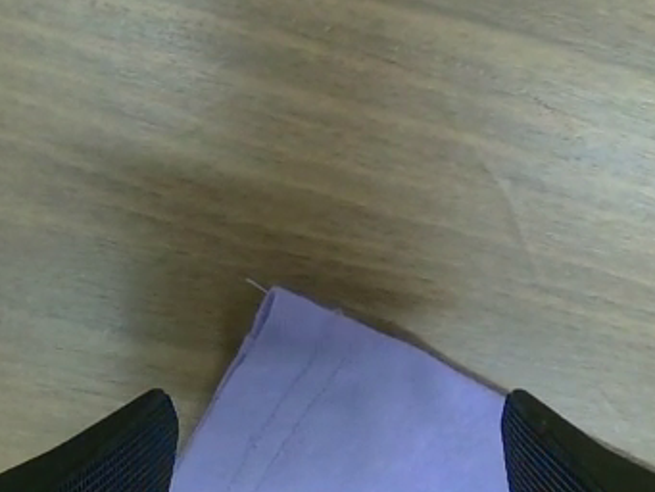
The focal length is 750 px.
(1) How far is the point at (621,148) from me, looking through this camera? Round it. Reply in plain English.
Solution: The point at (621,148) sits about 6 inches away.
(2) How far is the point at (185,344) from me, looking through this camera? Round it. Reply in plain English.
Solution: The point at (185,344) sits about 7 inches away.
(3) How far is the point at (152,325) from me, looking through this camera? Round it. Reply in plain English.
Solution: The point at (152,325) sits about 7 inches away.
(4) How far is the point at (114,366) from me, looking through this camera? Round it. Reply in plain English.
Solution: The point at (114,366) sits about 7 inches away.
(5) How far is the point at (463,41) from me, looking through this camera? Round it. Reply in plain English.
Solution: The point at (463,41) sits about 6 inches away.
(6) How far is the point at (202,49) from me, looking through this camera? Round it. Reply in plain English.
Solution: The point at (202,49) sits about 6 inches away.
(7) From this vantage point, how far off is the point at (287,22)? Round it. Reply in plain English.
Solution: It's about 6 inches away.
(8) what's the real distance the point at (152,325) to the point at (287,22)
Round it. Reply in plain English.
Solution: Somewhere around 3 inches.
